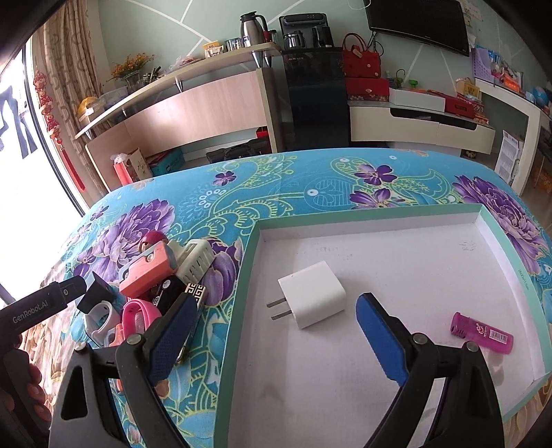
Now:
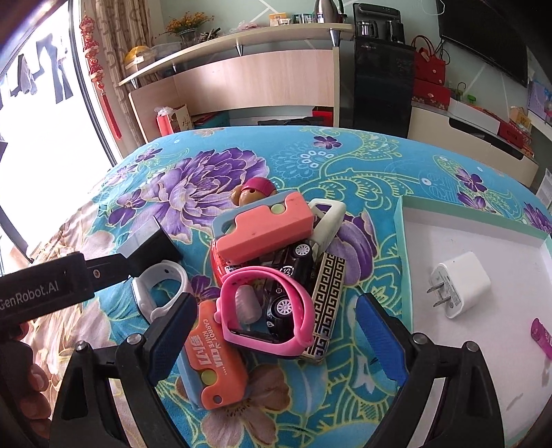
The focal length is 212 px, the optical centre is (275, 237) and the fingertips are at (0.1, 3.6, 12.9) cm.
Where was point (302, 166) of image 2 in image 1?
[197, 209]
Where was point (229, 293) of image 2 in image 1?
[127, 318]
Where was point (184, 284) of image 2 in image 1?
[109, 316]
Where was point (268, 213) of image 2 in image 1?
[144, 262]
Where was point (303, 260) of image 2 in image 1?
[166, 291]
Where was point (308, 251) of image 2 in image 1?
[169, 284]
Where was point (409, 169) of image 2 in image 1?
[296, 185]
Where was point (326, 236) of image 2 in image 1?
[188, 271]
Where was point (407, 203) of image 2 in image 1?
[264, 226]
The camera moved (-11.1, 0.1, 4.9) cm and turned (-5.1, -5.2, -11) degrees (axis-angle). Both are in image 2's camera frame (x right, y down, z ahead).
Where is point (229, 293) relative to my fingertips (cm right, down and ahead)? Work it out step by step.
Same point in image 1: (127, 318)
Lens distortion: too large to triangulate
Depth ≈ 13.1 cm
Right of the camera ≈ -2.9 cm
Down from the camera ≈ 3.6 cm
From the fingertips = (right, down, depth) − fingertips = (-2.9, 3.6, 13.1) − (0.1, 3.6, 12.9) = (-3.0, 0.0, 0.2) cm
Is that point where the fingertips would close? maybe
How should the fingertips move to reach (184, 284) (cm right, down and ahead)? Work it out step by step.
Same point in image 1: (109, 316)
Lens distortion: too large to triangulate
Depth ≈ 14.1 cm
Right of the camera ≈ -6.6 cm
Down from the camera ≈ 3.4 cm
From the fingertips = (right, down, depth) − fingertips = (-6.6, 3.4, 14.1) − (0.1, 3.6, 12.9) = (-6.7, -0.2, 1.2) cm
Is that point where the fingertips would close? no
